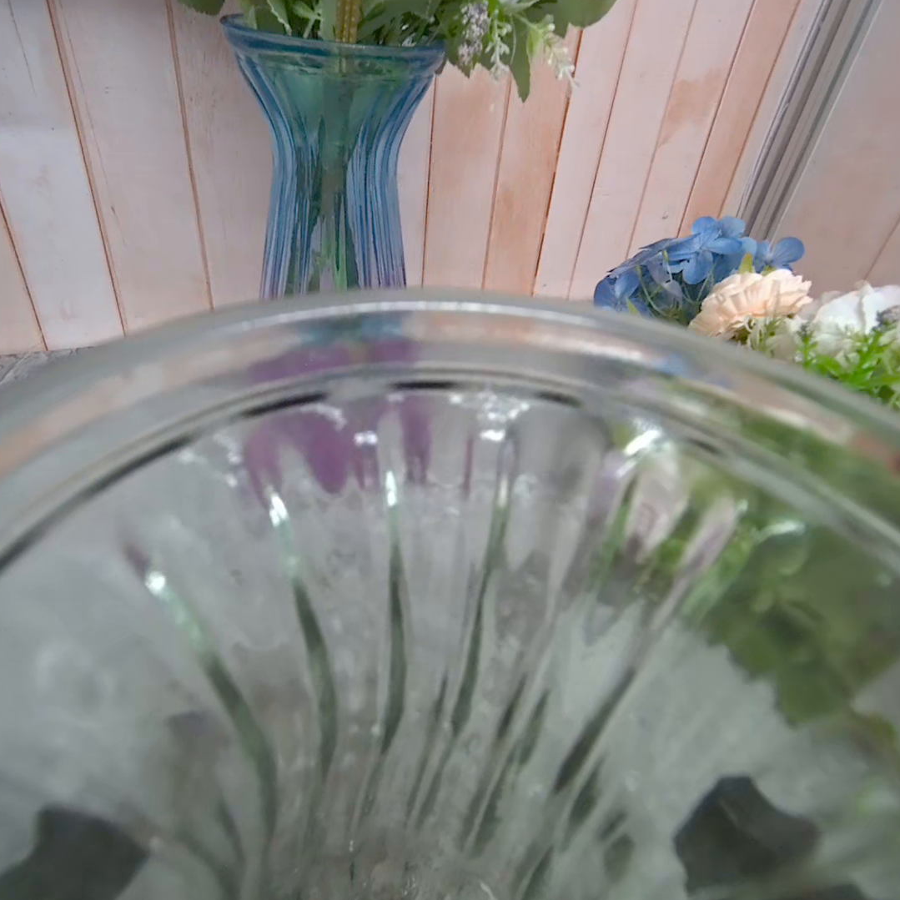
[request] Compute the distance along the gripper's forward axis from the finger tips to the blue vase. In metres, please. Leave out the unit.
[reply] 0.213
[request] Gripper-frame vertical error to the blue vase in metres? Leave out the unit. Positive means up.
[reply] 0.116
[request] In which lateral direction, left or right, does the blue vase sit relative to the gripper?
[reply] left
